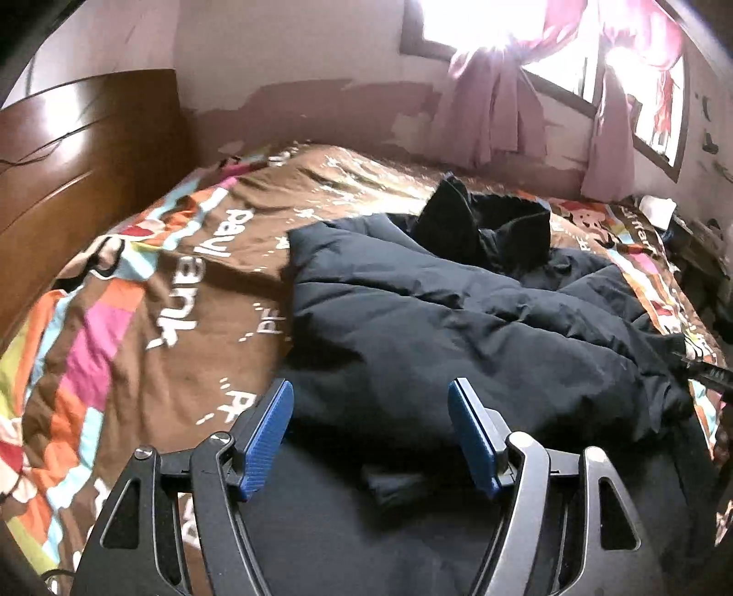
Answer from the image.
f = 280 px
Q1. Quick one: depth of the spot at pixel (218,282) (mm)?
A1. Depth: 317 mm.

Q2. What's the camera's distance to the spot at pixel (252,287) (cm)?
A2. 30 cm from the camera.

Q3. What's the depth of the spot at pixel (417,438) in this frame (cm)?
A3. Looks like 14 cm.

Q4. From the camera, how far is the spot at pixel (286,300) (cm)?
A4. The camera is 28 cm from the spot at pixel (286,300).

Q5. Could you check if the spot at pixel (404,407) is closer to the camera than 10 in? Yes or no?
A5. Yes

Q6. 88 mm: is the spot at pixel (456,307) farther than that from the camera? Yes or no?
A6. Yes

